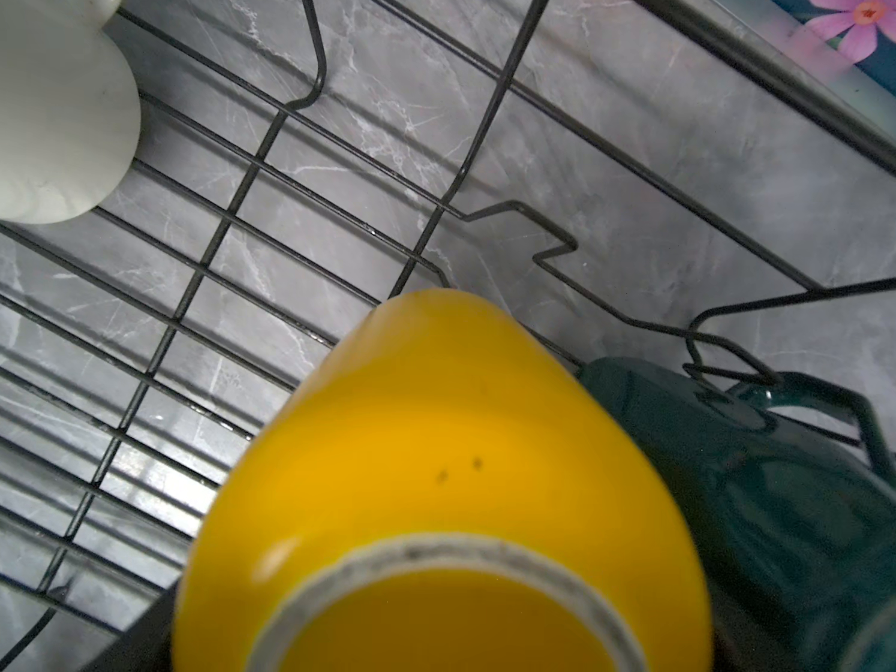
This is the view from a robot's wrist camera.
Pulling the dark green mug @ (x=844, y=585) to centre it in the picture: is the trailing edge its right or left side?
right
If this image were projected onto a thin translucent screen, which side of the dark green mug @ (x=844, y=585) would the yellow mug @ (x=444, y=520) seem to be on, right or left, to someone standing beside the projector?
left
